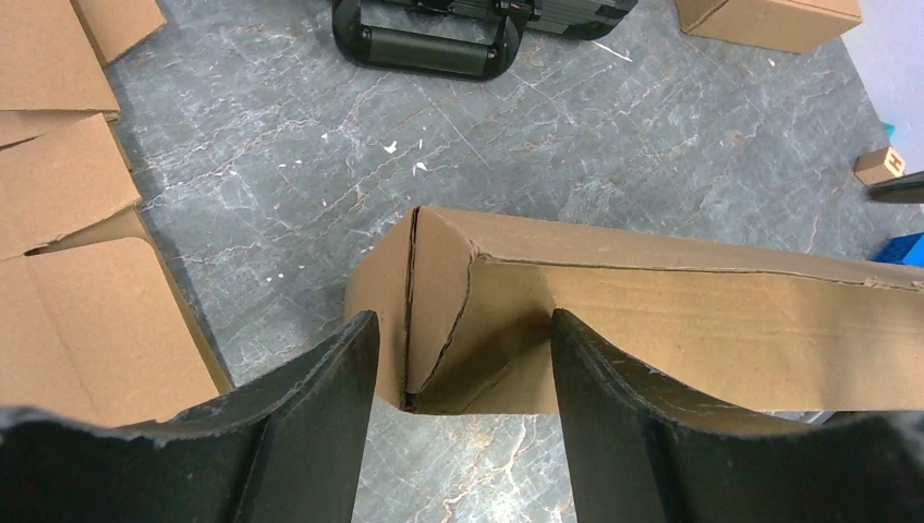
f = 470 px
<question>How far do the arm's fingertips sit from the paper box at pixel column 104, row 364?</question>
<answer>21.1 cm.</answer>
